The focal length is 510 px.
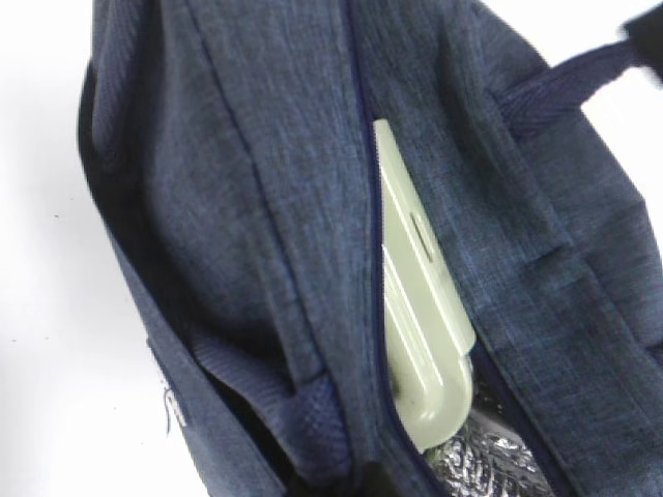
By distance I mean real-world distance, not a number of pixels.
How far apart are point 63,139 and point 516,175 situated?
0.745ft

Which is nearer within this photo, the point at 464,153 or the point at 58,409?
the point at 464,153

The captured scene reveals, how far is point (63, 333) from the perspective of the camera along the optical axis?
0.822 ft

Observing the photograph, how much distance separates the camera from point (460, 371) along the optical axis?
16.3 cm

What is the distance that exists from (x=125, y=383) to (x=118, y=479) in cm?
4.4

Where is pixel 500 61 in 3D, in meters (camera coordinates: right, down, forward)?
(0.055, -0.055, 0.166)

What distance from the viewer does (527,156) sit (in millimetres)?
176

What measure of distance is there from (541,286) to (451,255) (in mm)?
32

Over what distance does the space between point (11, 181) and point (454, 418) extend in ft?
0.783

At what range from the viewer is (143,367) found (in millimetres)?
254

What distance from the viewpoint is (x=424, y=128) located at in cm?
18.1

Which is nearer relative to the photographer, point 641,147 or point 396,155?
point 396,155

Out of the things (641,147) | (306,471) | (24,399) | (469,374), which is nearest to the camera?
(306,471)

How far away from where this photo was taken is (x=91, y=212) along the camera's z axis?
0.265 m

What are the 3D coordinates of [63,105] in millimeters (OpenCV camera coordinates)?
(-142, -68, 274)

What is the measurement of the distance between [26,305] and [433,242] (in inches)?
7.93

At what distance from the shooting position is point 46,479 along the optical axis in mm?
236

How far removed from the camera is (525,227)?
179 mm

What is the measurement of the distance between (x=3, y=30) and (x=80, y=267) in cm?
13.7

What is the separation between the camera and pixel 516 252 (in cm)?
18.2

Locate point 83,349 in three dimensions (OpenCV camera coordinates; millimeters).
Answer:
(-121, 57, 251)

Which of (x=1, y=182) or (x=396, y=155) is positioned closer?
(x=396, y=155)

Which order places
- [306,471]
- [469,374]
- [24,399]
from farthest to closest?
[24,399] → [469,374] → [306,471]
